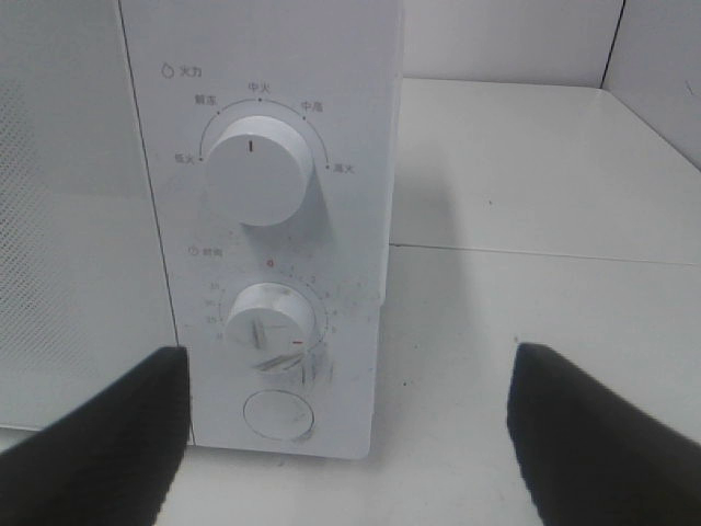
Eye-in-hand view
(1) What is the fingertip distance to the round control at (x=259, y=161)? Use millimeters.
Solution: approx 95 mm
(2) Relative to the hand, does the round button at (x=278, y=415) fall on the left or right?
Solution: That's left.
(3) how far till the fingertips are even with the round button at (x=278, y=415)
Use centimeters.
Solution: About 12.6 cm along the axis.
